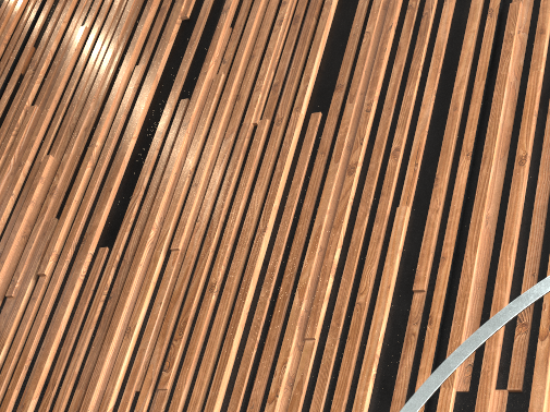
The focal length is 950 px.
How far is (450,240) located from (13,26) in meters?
3.60

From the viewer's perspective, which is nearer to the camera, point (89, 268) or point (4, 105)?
point (89, 268)

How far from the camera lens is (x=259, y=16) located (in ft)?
15.7

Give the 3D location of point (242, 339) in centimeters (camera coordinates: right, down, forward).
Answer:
(-12, 50, 357)

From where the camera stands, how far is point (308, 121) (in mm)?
4147

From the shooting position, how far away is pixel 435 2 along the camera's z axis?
420 centimetres

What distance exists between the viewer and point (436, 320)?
317 cm

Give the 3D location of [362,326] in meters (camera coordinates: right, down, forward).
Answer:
(0.31, 0.42, 3.32)

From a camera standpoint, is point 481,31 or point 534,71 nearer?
point 534,71

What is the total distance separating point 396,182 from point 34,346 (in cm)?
171

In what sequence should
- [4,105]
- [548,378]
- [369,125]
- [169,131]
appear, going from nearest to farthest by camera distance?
[548,378] → [369,125] → [169,131] → [4,105]

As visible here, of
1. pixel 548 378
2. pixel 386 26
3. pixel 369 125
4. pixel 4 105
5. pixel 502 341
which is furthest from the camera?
pixel 4 105

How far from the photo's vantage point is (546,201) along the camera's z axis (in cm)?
329

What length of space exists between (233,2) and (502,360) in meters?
2.59

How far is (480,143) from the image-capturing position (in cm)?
361

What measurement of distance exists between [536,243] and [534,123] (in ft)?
1.74

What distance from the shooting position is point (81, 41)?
5443mm

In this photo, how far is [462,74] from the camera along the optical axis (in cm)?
384

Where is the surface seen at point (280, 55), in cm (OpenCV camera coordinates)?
(2, -68, 453)

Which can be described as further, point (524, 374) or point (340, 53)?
point (340, 53)

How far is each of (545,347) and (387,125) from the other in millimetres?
1284

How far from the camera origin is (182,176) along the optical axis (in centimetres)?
429

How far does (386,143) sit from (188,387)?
1.23 metres
